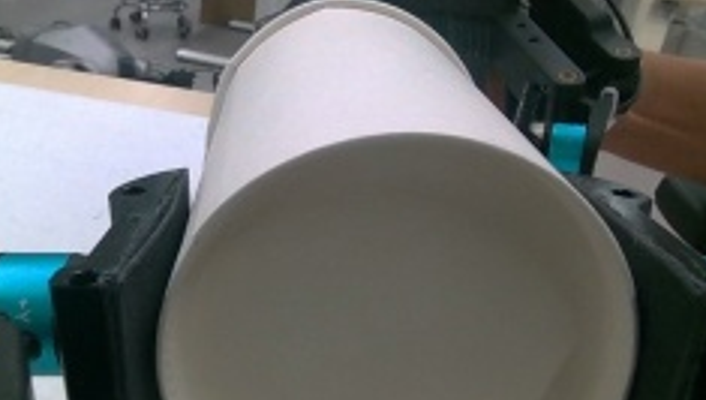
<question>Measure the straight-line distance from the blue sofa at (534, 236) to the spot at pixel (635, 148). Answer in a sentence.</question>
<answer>There isn't a blue sofa in this view.</answer>
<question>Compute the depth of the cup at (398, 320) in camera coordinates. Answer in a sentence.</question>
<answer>The estimated depth of the cup at (398, 320) from the camera is 3.0 inches.</answer>
